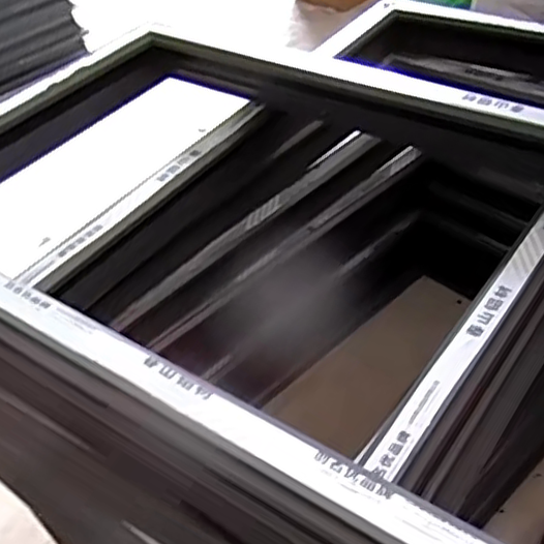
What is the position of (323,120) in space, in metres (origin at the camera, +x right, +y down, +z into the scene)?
(0.073, -0.195, 0.901)

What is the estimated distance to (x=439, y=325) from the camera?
4.207 ft

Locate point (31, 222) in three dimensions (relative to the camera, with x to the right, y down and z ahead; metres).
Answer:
(-0.608, -0.118, 1.919)

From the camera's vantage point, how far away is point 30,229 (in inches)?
75.34

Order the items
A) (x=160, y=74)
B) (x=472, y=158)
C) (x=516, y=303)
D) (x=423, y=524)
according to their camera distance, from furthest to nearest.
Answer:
(x=160, y=74)
(x=472, y=158)
(x=516, y=303)
(x=423, y=524)

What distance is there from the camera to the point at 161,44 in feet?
3.292

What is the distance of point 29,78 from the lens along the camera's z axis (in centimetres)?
262.0

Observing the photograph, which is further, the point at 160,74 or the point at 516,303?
the point at 160,74

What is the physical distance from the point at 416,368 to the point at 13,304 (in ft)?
2.484

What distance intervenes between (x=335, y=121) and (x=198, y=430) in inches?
20.92

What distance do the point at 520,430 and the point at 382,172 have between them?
0.516m

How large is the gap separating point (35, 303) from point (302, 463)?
0.293 metres

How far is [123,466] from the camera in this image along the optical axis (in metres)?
0.563

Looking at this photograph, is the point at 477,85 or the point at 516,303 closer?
the point at 516,303

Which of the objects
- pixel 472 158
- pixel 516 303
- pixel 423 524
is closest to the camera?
pixel 423 524

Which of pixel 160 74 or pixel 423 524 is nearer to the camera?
pixel 423 524

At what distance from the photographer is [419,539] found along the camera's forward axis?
14.70 inches

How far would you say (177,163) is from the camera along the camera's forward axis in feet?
2.903

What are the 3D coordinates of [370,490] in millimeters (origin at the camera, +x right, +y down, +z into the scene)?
(62, 137, 406)

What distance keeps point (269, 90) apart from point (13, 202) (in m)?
1.221

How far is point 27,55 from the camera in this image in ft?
8.458

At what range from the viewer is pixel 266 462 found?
438mm

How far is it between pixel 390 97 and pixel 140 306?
412mm
